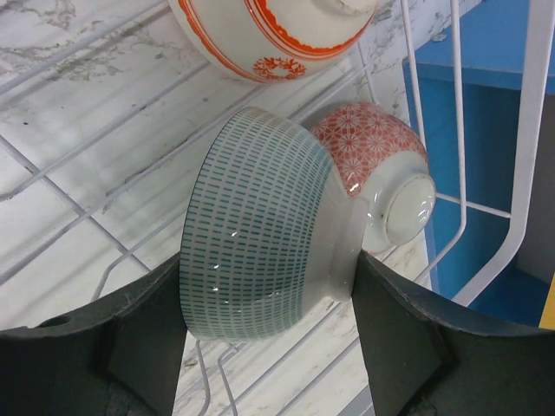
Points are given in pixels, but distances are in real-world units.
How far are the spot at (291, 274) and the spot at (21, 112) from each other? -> 5.7 in
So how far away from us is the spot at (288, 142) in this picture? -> 5.0 in
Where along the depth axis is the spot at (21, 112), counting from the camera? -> 6.0 in
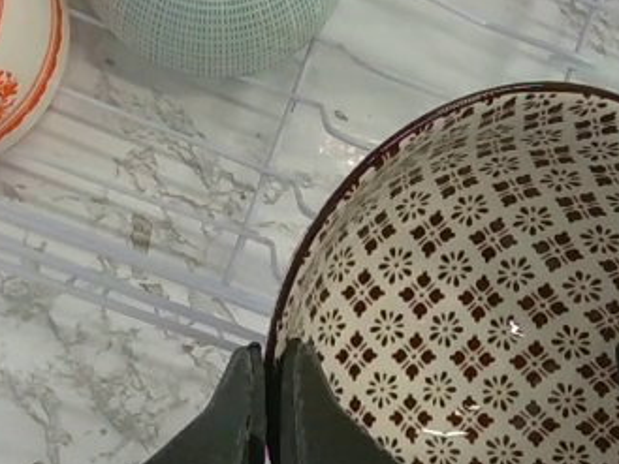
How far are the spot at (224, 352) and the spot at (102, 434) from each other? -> 2.5 in
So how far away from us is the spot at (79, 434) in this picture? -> 12.1 in
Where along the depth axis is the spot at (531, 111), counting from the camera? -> 6.3 in
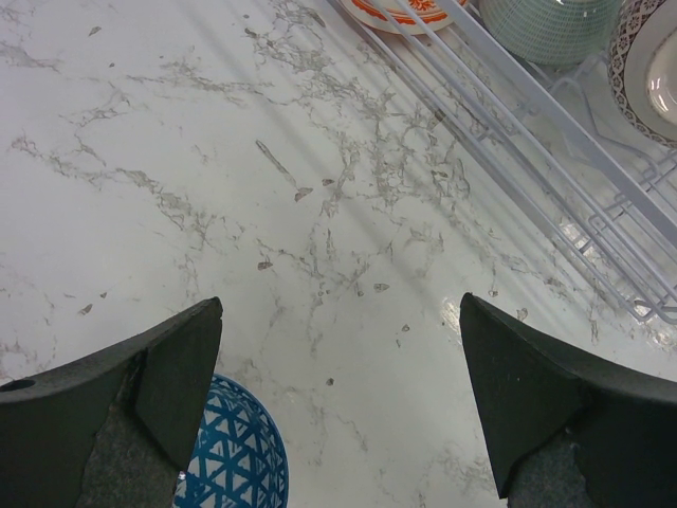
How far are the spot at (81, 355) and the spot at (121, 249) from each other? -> 3.0 in
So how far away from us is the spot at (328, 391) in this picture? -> 11.0 in
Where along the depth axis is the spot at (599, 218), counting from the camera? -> 12.6 in
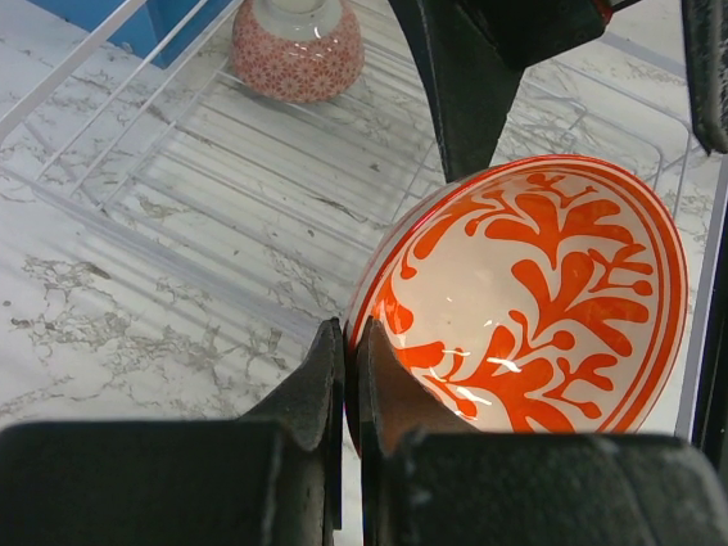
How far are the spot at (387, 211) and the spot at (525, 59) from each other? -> 8.0 in
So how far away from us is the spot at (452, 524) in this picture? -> 1.2 in
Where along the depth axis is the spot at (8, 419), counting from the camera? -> 12.4 in
